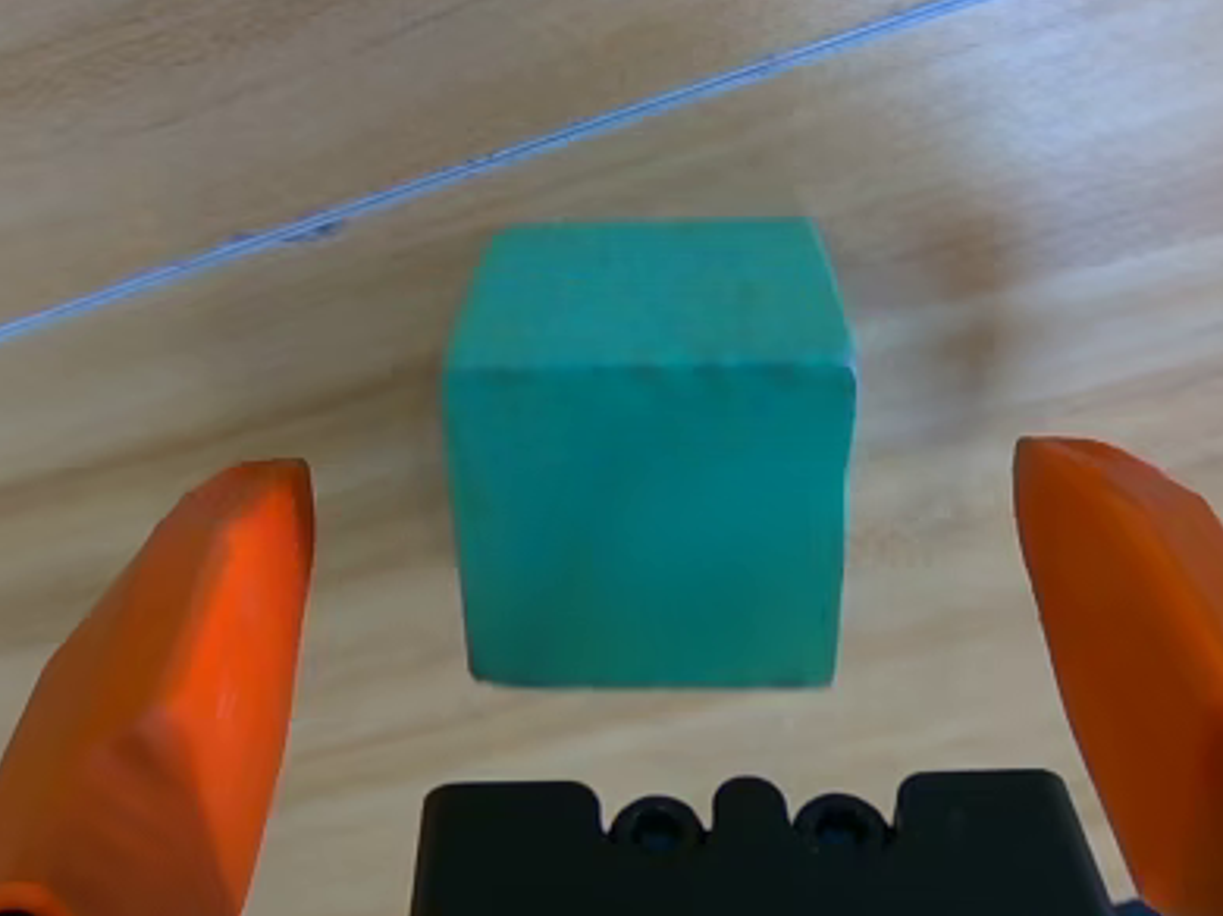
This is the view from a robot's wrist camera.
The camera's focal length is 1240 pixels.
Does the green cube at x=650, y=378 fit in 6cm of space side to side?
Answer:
Yes
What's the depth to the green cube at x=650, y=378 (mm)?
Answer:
Around 117mm
